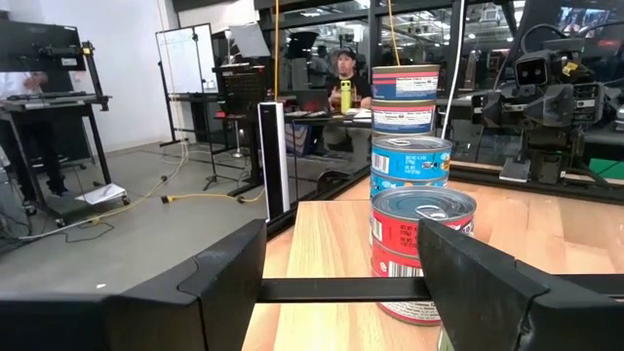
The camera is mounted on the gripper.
- Is the blue-and-red-labelled tin at (404, 83) inside 500 millimeters of the manipulator's finger tips?
- Yes
- Is the red-labelled albacore tuna tin at (404, 205) within a radius of 400 millimeters around the gripper fingertips?
- Yes
- Please estimate how far the blue-labelled tin at (402, 117) lies ahead of the gripper tips along its pointing axis. Use mm.
- Approximately 303 millimeters
- Looking at the gripper, is the blue-labelled tin at (402, 117) off to its left or its right?
- Right
